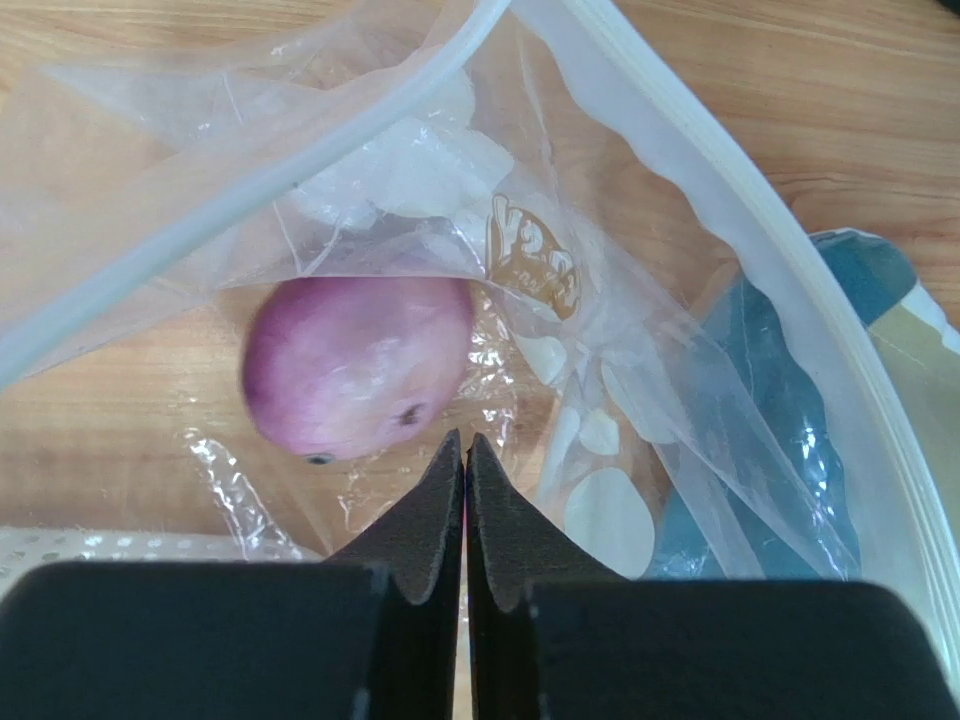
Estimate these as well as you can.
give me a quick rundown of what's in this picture a dark gripper points in from the bottom toward a clear plastic bag with a whitish seal along its opening, lying on a wood-grain surface. a rounded purplish-pink object is partly covered by the bag's edge. there's something shiny and blue-teal on the right and a white perforated item at the lower left.
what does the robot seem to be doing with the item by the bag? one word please bagging
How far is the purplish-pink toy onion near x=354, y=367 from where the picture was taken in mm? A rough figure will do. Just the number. 201
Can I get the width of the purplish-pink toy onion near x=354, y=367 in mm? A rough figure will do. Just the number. 75
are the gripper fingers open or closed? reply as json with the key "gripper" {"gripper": "closed"}
